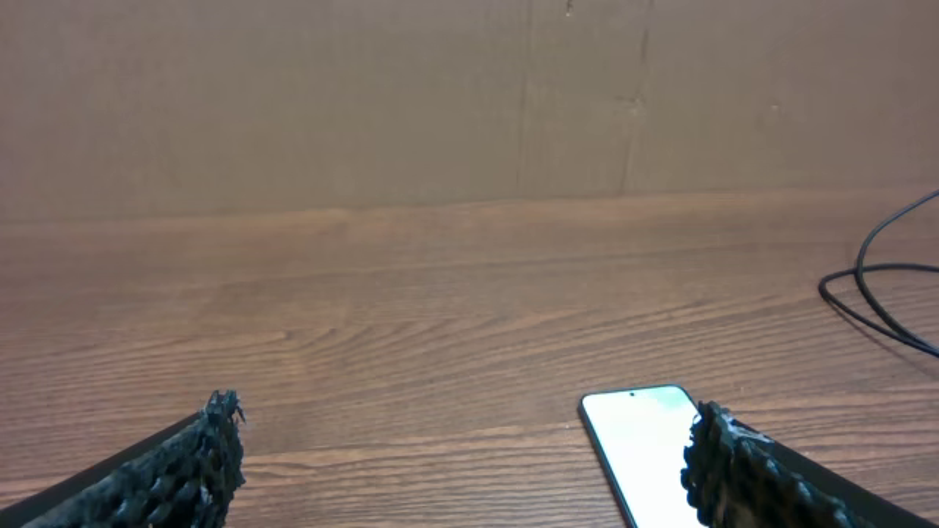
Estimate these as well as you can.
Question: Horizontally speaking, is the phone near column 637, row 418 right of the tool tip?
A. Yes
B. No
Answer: A

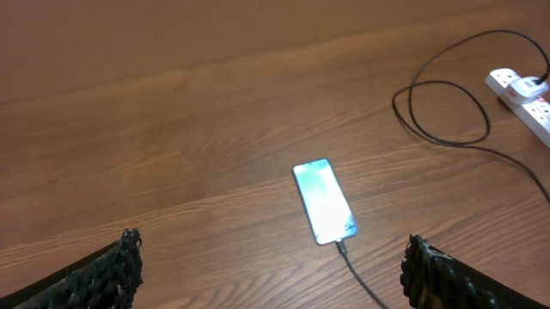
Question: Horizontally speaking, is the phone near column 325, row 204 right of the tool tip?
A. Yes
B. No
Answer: A

